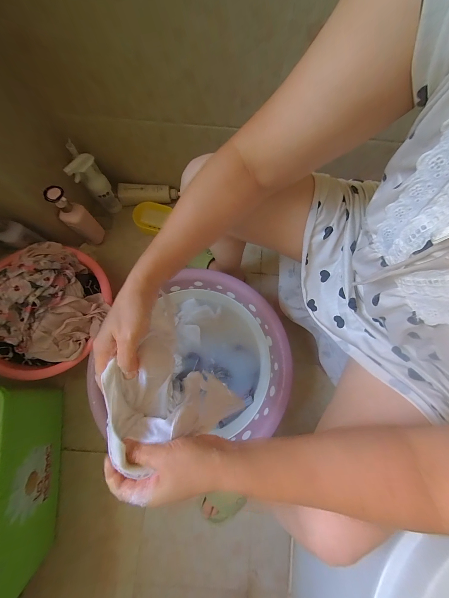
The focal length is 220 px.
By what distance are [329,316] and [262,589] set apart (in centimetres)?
78.8

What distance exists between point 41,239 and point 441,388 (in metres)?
1.063

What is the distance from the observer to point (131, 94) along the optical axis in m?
0.574

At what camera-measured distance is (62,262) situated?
0.585 m

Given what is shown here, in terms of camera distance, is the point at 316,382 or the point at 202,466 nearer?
the point at 202,466

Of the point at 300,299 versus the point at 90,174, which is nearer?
the point at 300,299

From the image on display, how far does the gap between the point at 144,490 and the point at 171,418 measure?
0.066m

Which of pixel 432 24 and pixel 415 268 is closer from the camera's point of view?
pixel 432 24

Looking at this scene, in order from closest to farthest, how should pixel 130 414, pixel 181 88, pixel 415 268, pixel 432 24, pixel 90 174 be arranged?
1. pixel 432 24
2. pixel 415 268
3. pixel 130 414
4. pixel 181 88
5. pixel 90 174

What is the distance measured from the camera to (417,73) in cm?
14.7

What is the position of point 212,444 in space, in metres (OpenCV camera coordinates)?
(-0.012, 0.156, 0.240)

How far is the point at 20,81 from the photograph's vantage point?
0.558 metres

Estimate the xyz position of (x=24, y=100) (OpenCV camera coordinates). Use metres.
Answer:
(-0.517, -0.513, 0.578)

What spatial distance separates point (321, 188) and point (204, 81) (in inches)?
17.52

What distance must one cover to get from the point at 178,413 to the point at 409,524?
239 millimetres

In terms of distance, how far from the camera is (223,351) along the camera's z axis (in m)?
0.708

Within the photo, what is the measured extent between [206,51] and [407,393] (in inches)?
28.81

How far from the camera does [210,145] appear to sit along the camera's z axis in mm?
686

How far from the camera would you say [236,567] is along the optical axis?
2.058ft

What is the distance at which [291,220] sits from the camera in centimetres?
36.5

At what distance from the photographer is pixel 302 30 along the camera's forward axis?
413mm

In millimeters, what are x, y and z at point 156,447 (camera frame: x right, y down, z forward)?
(-71, 155, 234)

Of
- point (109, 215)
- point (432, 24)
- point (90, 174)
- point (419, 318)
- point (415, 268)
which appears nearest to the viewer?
point (432, 24)
